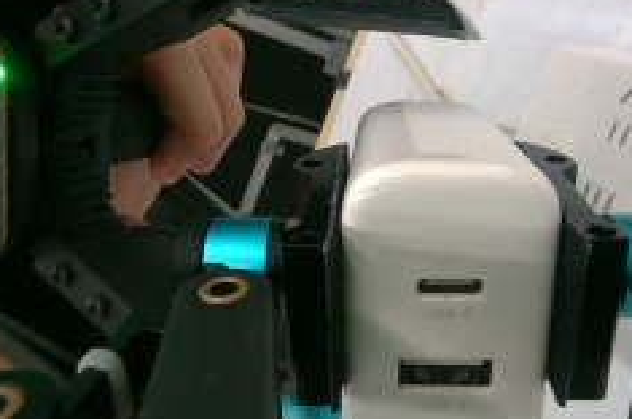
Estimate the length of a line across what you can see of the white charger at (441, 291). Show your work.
Physical span ≈ 2.9 cm
Endpoints: (345, 291), (549, 291)
Span in pixels = 549 - 345 = 204 px
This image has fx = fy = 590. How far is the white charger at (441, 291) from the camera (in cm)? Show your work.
Depth = focal length × physical span / span in pixels = 590 × 2.9 / 204 = 8.4 cm
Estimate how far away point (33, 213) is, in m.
0.13
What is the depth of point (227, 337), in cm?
6.3
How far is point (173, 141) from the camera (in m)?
0.18
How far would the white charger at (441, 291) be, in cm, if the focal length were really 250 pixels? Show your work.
Depth = focal length × physical span / span in pixels = 250 × 2.9 / 204 = 3.6 cm
